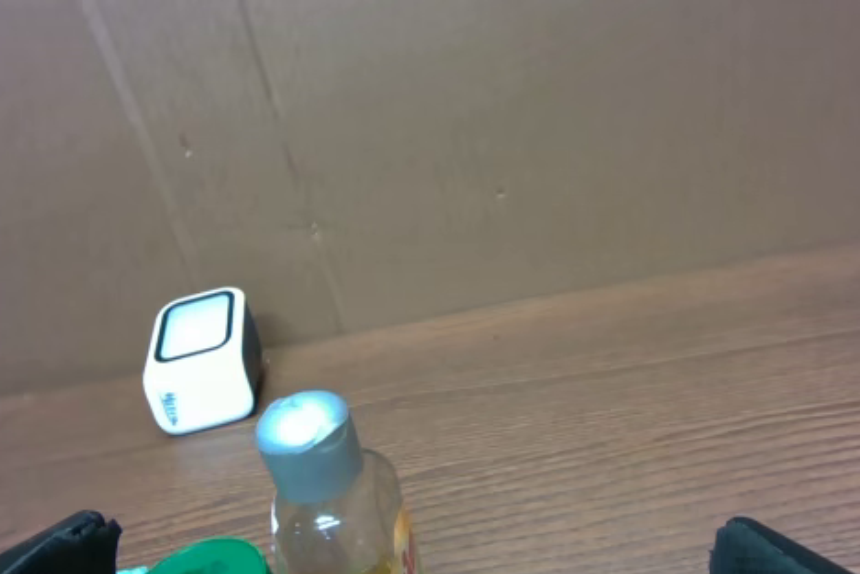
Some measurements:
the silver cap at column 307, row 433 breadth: 2.9 cm
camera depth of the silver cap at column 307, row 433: 18.4 cm
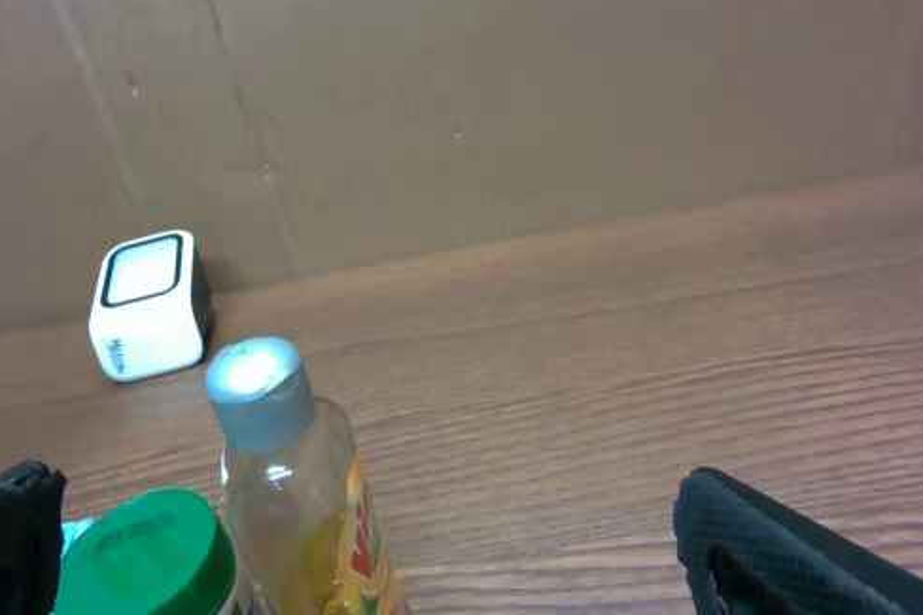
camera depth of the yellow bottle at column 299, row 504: 19.3 cm
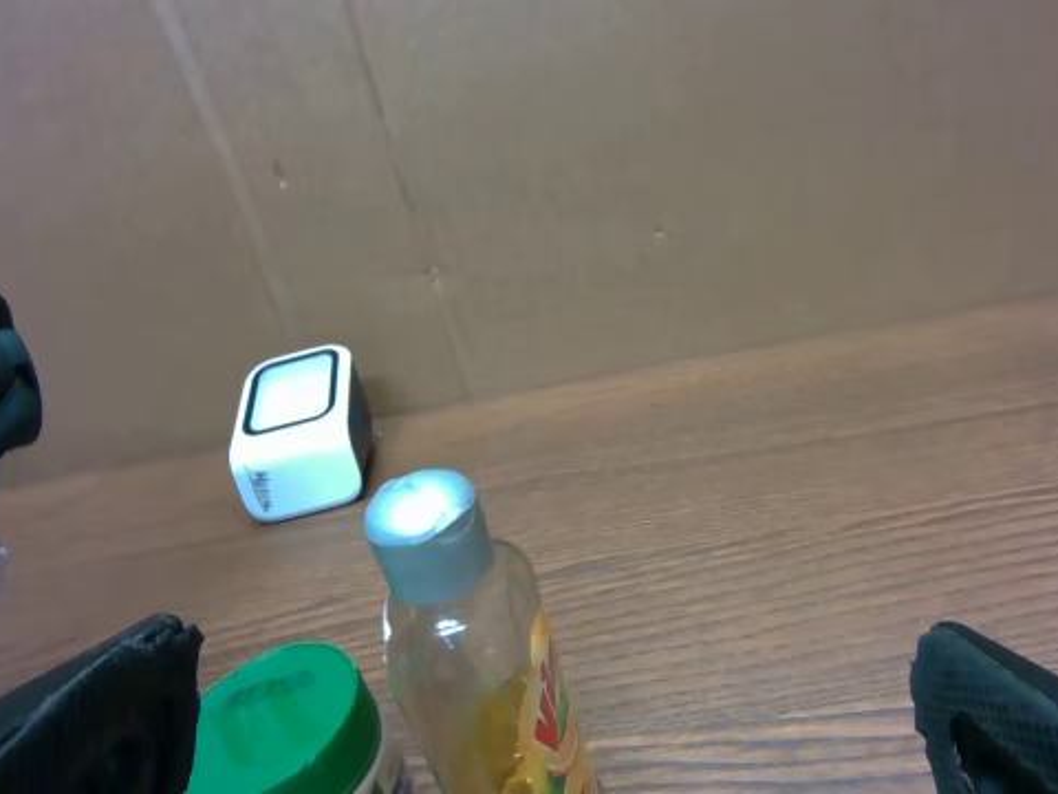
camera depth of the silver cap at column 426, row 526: 18.3 cm
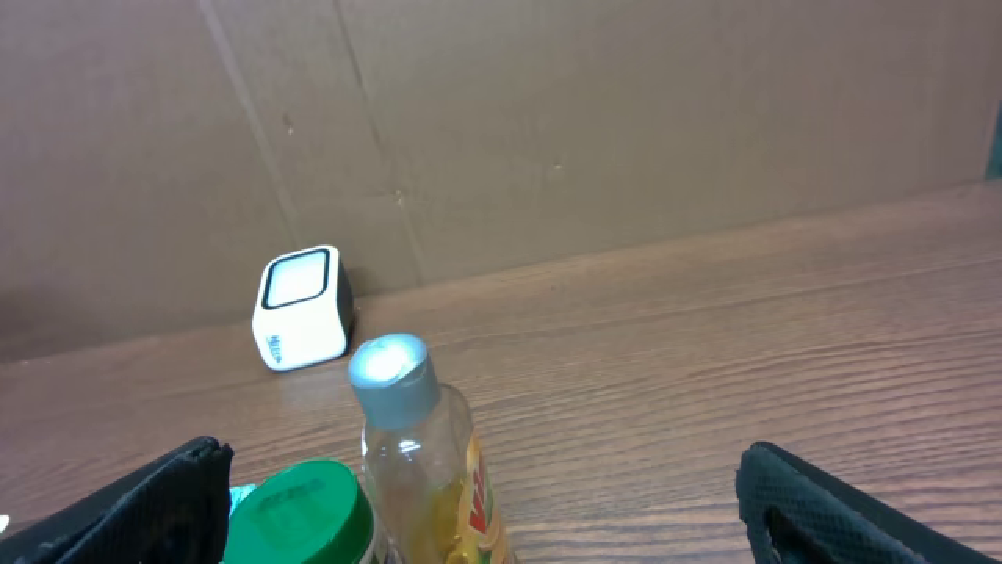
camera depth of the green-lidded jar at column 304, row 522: 23.3 cm
